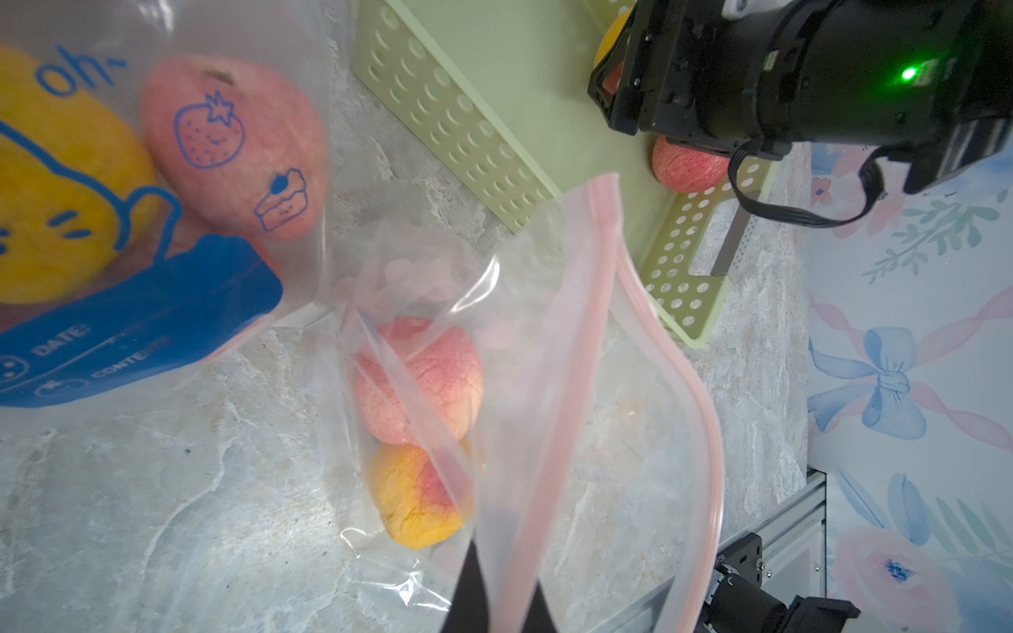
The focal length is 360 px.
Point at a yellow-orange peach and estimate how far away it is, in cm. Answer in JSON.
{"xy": [411, 499], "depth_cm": 17.4}
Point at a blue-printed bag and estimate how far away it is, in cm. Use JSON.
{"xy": [136, 317], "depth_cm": 12.1}
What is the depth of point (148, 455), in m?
0.177
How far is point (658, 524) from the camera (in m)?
0.364
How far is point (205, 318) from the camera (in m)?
0.136
